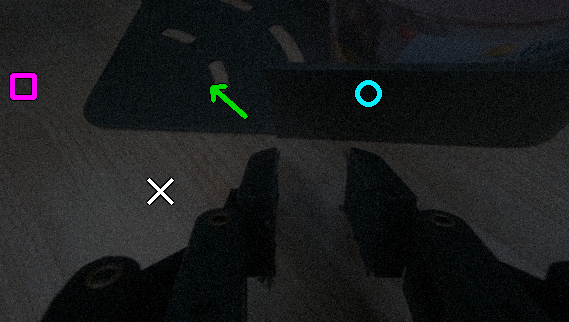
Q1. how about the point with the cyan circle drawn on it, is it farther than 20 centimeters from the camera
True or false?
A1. false

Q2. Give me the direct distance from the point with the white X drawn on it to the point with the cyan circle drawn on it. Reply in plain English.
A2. Going straight from the point with the white X drawn on it to the point with the cyan circle drawn on it covers 9.1 centimeters.

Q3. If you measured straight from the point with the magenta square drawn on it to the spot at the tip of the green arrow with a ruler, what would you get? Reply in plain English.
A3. The actual distance between the point with the magenta square drawn on it and the spot at the tip of the green arrow is close to 11.2 centimeters.

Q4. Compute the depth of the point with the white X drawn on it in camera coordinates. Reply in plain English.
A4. Relative to the camera, the point with the white X drawn on it sits at a depth of 12.2 centimeters.

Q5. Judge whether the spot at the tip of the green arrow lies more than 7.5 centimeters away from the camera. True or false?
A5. true

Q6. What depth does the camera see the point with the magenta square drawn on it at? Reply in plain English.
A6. The estimated depth of the point with the magenta square drawn on it from the camera is 16.2 centimeters.

